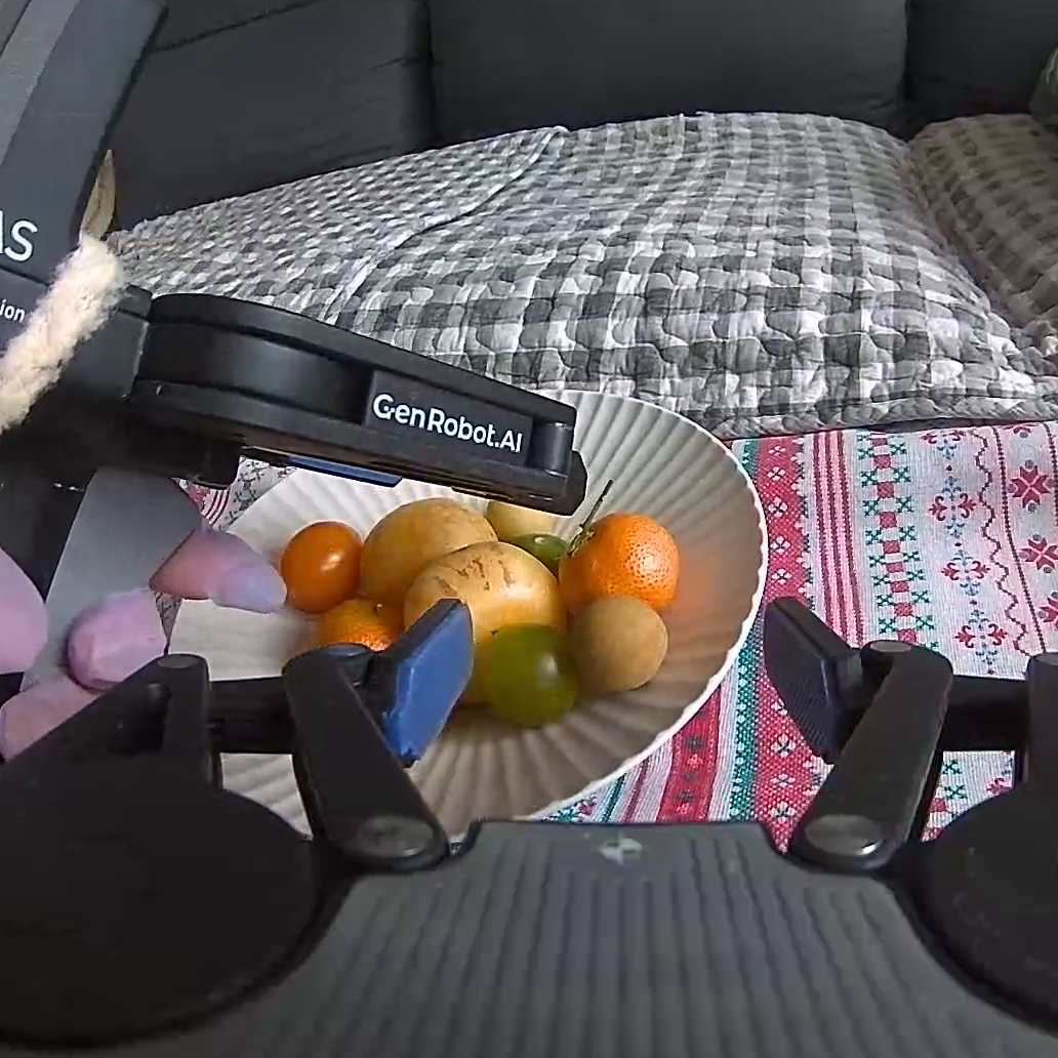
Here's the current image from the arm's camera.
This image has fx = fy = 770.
(1) Give the pixel coordinates of a bowl.
Solution: (731, 561)
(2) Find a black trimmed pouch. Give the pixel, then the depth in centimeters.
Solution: I don't see the black trimmed pouch anywhere in the frame.
(3) Locate a brown round fruit and estimate the distance from the camera (centimeters).
Solution: (618, 643), 20.0 cm
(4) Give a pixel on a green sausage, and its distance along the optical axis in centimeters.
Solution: I can't tell, because I don't see any green sausage.
(5) Find a green fruit and give the pixel.
Solution: (529, 676)
